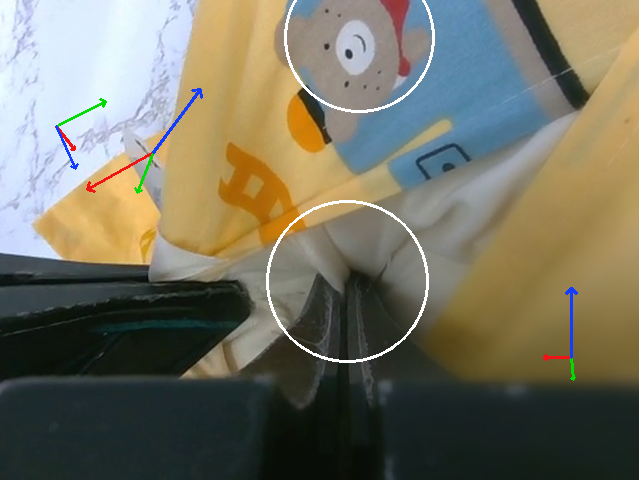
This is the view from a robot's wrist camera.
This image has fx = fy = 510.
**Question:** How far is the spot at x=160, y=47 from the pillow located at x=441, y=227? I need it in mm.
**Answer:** 217 millimetres

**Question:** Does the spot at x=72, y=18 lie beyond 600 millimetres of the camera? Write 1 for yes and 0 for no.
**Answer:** 0

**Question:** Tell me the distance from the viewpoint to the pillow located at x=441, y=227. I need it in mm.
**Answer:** 110 millimetres

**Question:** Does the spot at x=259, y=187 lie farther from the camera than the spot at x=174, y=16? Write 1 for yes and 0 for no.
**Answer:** 0

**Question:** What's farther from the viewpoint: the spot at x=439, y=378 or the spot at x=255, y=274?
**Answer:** the spot at x=255, y=274

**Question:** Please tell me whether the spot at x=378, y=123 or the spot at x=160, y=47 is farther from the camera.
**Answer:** the spot at x=160, y=47

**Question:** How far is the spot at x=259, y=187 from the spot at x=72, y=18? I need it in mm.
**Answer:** 255 millimetres

